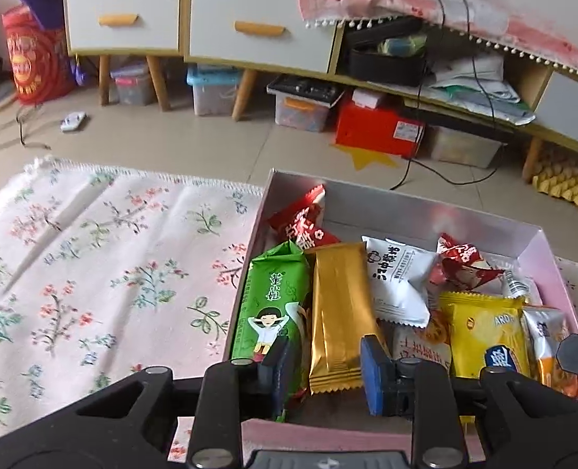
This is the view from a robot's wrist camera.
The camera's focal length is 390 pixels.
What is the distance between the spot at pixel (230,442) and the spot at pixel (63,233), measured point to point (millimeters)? Around 290 mm, point to point.
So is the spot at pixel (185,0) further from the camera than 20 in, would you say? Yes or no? Yes
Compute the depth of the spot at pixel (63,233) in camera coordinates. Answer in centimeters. Roughly 28.9 cm from the viewpoint.
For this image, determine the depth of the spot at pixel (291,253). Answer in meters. The spot at pixel (291,253) sits about 0.235 m away.
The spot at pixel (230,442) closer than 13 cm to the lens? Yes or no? Yes
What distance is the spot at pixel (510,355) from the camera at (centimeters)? I'd say 20.1 cm.
